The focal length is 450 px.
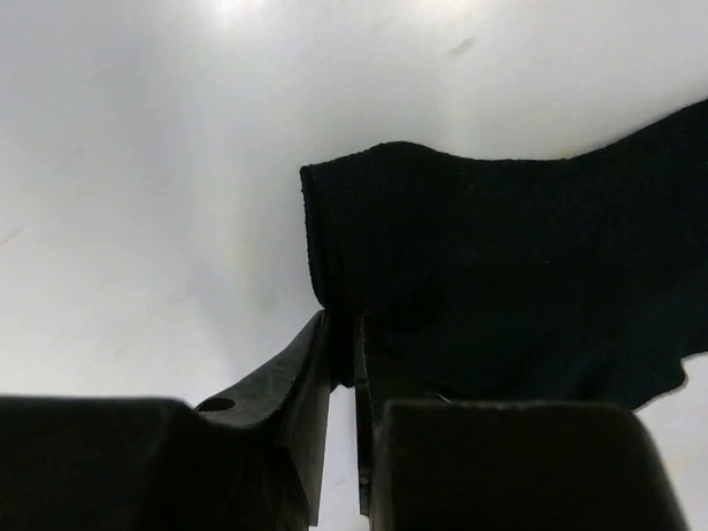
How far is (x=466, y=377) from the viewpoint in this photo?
0.17 metres

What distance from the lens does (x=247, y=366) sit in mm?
177

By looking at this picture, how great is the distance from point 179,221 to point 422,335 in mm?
92

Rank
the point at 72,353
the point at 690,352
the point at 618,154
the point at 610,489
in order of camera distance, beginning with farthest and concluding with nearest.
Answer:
the point at 72,353, the point at 690,352, the point at 618,154, the point at 610,489

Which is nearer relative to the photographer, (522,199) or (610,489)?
(610,489)

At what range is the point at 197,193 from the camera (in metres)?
0.15

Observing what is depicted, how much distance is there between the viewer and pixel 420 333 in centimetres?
15.8

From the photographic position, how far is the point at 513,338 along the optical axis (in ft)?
0.52

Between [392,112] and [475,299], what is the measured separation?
0.07 metres

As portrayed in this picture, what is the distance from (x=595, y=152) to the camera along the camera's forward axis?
0.13 meters

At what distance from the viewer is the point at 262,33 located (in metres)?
0.13

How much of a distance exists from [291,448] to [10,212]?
14.4 centimetres

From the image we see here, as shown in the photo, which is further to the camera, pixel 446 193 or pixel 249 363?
pixel 249 363

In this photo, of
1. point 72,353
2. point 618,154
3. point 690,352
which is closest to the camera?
point 618,154

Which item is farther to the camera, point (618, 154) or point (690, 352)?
point (690, 352)

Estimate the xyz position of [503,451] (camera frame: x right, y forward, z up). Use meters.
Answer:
(0.011, 0.031, -0.013)

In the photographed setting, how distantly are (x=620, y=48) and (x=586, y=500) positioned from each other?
0.435ft

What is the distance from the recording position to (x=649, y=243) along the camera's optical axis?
13.9 centimetres

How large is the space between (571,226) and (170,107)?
0.13m

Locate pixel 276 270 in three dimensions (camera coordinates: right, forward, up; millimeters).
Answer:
(-27, 159, -2)

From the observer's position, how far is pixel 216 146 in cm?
14.3

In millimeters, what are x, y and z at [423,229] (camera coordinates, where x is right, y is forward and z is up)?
(22, 143, 11)
